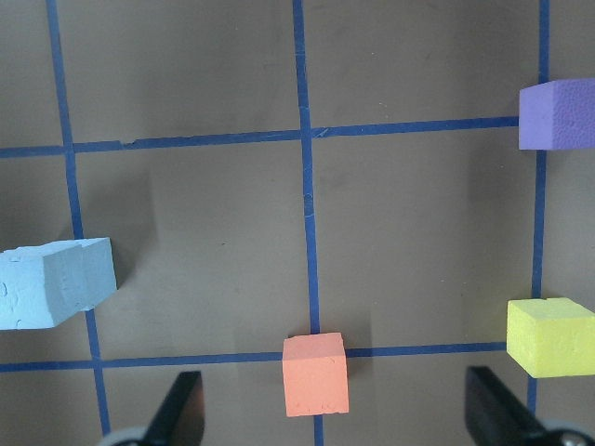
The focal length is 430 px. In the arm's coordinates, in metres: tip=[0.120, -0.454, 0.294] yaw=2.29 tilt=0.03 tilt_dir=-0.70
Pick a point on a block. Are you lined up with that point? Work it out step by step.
Block: at (314, 362)
Going straight down, the gripper lands at: (320, 250)
Offset right in the picture ≈ -0.008 m
Offset up in the picture ≈ -0.098 m
Picture right, in the arm's axes = (cos(yaw), sin(yaw)) = (cos(2.29), sin(2.29)) = (-0.659, 0.752)
Picture up, in the arm's axes = (-sin(yaw), cos(yaw)) = (-0.752, -0.659)
Move = offset right × picture right + offset up × picture up = -0.008 × (-0.659, 0.752) + (-0.098) × (-0.752, -0.659) = (0.079, 0.059) m
New position = tip + move = (0.120, -0.454) + (0.079, 0.059) = (0.199, -0.395) m
Length of the move = √(0.079² + 0.059²) = 0.099 m
Lined up (within 0.02 m)? 0.099 ≥ 0.02, so no
